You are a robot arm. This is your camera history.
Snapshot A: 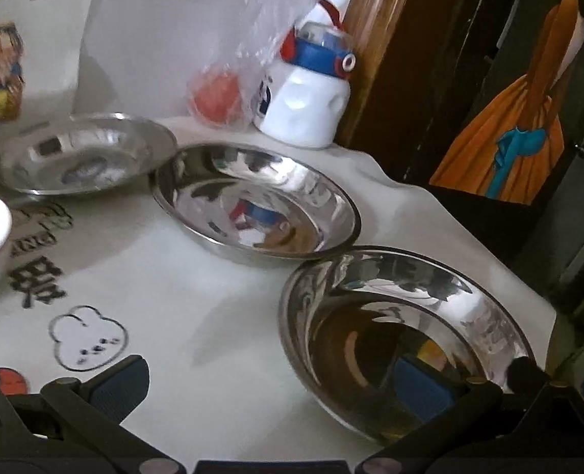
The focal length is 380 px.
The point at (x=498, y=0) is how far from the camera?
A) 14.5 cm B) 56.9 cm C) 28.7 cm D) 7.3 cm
B
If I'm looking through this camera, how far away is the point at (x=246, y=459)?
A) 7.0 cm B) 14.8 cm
B
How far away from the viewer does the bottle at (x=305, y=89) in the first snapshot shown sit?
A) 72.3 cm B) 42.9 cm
B
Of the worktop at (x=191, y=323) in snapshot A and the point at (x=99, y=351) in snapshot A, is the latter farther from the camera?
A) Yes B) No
B
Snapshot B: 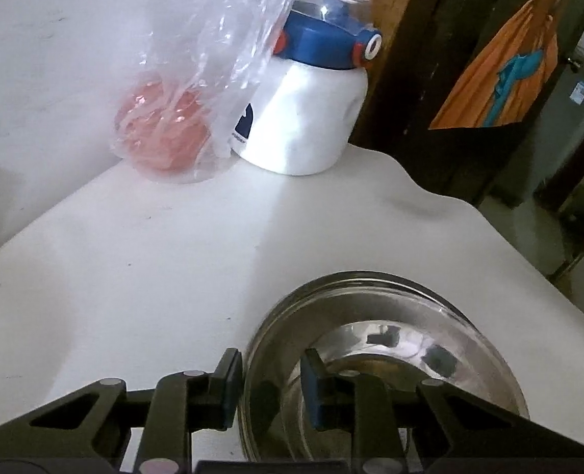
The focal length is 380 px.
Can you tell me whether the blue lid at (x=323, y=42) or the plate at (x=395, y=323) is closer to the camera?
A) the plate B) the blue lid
A
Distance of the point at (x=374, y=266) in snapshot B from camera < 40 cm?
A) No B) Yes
B
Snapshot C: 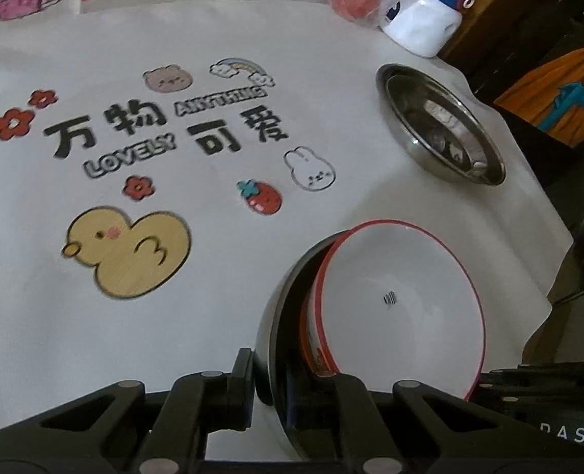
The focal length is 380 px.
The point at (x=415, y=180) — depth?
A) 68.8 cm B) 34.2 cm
B
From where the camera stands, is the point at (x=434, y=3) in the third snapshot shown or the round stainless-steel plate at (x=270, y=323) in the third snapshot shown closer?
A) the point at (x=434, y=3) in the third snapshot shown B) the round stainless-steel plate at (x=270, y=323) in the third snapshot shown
B
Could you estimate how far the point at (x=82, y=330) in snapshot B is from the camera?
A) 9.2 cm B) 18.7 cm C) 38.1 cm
B
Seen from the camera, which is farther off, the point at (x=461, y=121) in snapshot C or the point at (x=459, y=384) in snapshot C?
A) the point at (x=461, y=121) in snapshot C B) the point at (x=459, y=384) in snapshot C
A
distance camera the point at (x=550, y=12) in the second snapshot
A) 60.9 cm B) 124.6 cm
A
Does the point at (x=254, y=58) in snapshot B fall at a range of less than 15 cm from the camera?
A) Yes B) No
B
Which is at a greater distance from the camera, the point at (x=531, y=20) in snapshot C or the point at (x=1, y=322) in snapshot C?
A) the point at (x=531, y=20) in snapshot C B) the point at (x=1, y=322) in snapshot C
A
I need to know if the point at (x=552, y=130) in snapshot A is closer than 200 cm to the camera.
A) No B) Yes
B
